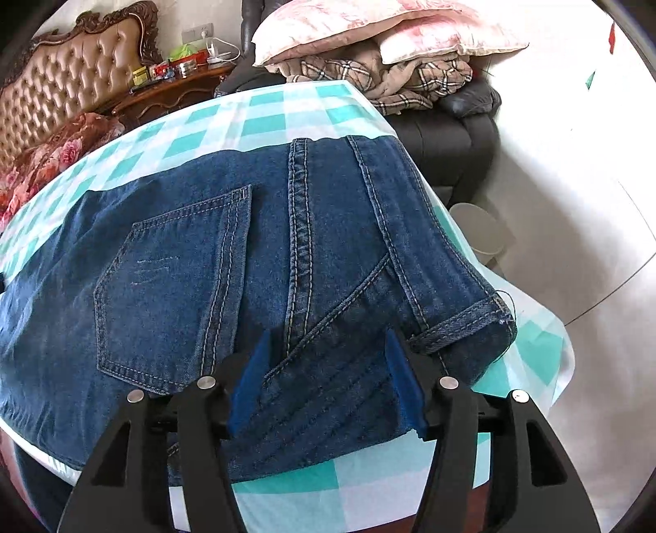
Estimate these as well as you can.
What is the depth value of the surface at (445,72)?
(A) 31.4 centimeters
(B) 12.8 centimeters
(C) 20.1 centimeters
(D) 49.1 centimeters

(D)

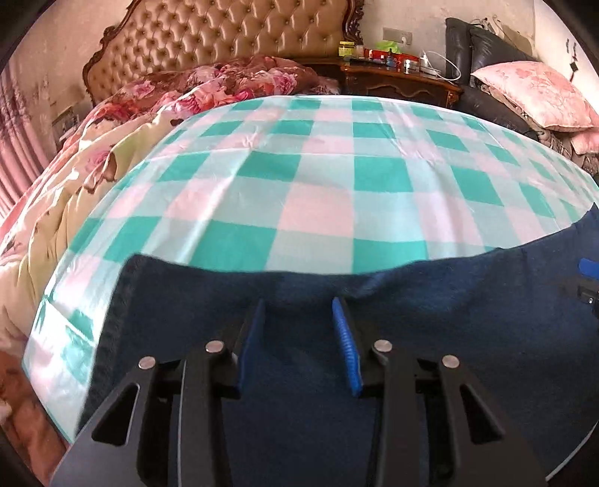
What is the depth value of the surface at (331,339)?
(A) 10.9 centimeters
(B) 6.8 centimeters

(A)

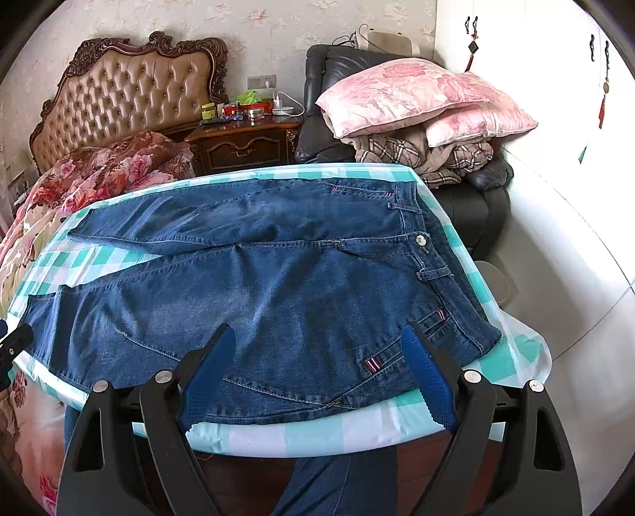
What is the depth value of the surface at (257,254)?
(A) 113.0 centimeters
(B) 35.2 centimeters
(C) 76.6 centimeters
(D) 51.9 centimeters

(B)

